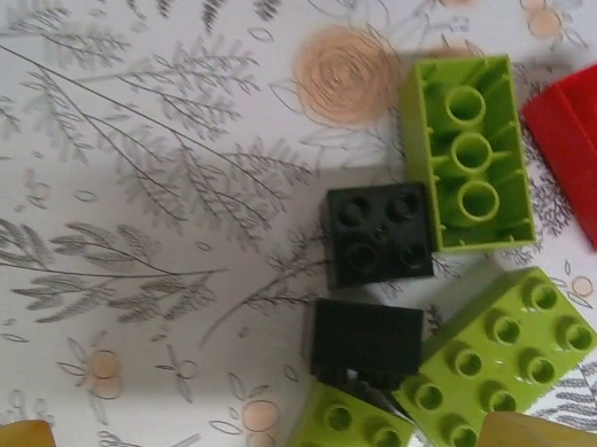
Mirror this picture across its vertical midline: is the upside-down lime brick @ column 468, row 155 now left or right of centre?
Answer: left
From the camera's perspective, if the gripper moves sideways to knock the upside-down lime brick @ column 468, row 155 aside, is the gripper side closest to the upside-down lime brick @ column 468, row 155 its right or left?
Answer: right
